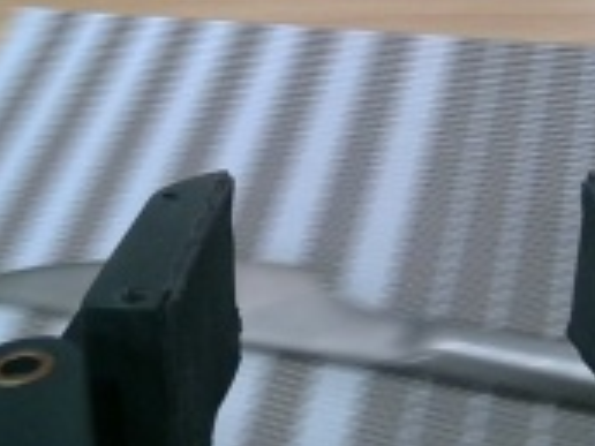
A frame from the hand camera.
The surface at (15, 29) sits 25.0 cm from the camera.
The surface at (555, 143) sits 17.7 cm from the camera.
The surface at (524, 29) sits 19.7 cm from the camera.
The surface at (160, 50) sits 22.8 cm from the camera.
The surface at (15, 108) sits 23.1 cm from the camera.
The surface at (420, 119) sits 19.0 cm from the camera.
